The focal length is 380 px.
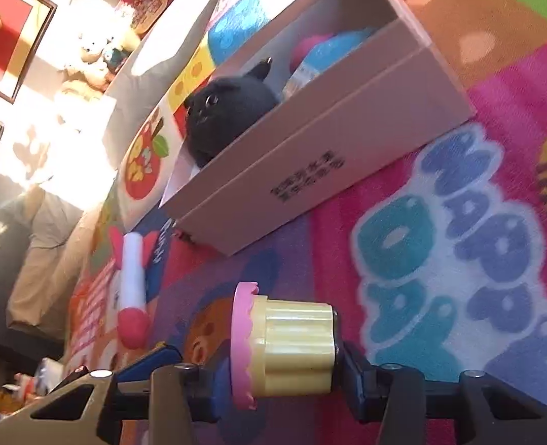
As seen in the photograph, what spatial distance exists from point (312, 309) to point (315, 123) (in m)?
0.099

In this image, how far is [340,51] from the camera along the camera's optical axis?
0.725 feet

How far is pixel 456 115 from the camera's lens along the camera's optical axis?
0.551 feet

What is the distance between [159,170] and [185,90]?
11.9 centimetres

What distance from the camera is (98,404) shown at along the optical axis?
0.065 m

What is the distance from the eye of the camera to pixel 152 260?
41.3 centimetres

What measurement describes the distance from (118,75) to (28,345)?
68.45 inches

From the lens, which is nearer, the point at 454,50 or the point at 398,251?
the point at 398,251

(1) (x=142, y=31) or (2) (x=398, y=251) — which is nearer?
(2) (x=398, y=251)

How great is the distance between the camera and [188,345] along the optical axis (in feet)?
0.859

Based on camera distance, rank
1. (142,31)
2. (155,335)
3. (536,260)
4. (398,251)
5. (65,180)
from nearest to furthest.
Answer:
(536,260) → (398,251) → (155,335) → (142,31) → (65,180)

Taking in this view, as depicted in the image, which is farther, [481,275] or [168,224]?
[168,224]

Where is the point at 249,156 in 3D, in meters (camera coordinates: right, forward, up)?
(-0.013, 0.204, 0.036)

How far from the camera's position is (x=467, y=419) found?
6.2cm

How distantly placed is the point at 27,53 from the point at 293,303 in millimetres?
2108

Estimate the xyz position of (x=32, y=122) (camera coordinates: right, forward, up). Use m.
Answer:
(-1.411, 1.851, 0.620)

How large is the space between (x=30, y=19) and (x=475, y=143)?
2034 millimetres

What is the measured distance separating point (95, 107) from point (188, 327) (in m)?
1.715

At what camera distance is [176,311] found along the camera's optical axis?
0.302 meters

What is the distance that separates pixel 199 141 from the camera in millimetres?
271

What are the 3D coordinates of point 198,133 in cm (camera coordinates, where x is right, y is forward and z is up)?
(-5.4, 26.7, 6.5)

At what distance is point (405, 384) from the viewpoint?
0.078 metres

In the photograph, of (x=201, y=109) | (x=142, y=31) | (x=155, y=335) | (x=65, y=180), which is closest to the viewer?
(x=201, y=109)
